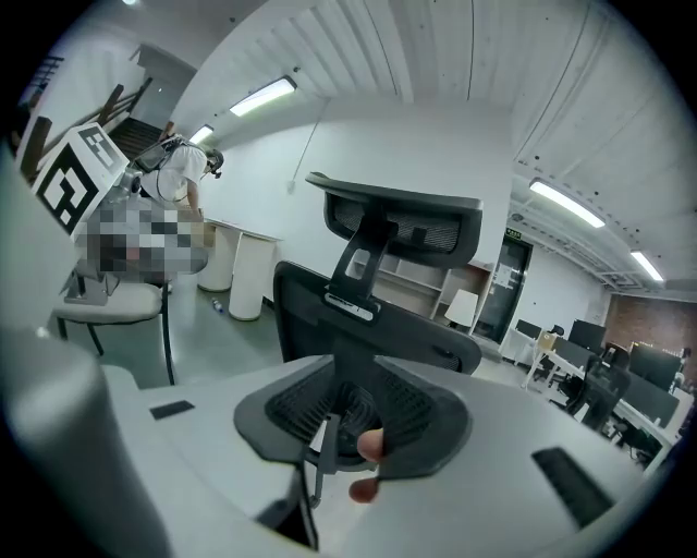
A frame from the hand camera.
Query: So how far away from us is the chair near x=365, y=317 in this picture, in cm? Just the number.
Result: 25.8
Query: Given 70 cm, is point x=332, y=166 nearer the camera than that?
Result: No
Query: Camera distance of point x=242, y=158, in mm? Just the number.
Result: 2005
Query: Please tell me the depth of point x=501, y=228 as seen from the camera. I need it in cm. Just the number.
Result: 88.4
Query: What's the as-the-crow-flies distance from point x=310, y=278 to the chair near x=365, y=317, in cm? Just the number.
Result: 13.9
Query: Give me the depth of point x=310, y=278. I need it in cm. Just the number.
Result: 32.5
